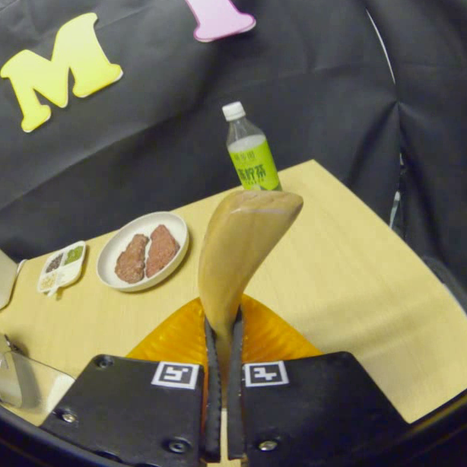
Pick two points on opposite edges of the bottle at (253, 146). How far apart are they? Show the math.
True size ≈ 5.8 cm
Opposite edges: (229, 155), (267, 142)
Apparent size = √((267 - 229)² + (155 - 142)²) = 40 px
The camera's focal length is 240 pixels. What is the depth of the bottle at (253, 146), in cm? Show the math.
Distance from the camera = focal length × true size / apparent size = 240 × 5.8 / 40 = 34.8 cm
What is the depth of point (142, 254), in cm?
42.2
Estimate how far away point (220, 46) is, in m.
0.481
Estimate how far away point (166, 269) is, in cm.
35.2
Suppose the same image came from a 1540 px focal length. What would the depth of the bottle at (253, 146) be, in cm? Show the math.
Distance from the camera = focal length × true size / apparent size = 1540 × 5.8 / 40 = 223.3 cm
